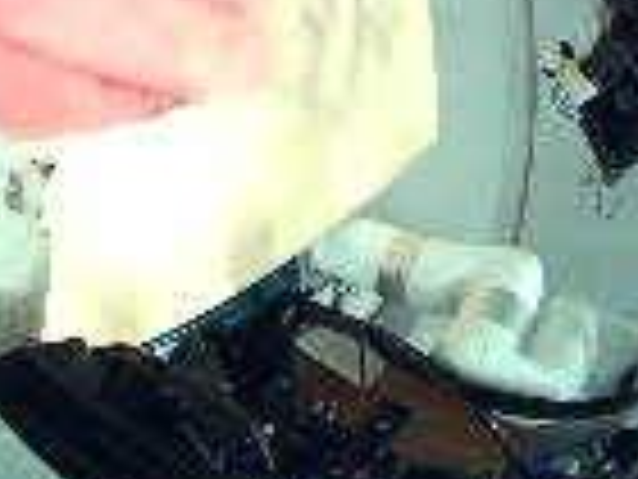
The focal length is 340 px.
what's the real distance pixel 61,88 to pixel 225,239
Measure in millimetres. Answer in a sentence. From pixel 61,88 to pixel 225,239 it is 237 millimetres.
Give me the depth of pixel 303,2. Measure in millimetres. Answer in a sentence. From the viewpoint of this photo, pixel 303,2 is 336 millimetres away.
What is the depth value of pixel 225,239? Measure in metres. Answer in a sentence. Pixel 225,239 appears at a camera distance of 0.373 metres.
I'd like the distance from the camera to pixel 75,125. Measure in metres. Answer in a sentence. The estimated depth of pixel 75,125 from the camera is 0.178 metres.
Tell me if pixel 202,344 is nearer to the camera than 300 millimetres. no
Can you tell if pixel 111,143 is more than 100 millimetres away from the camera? yes
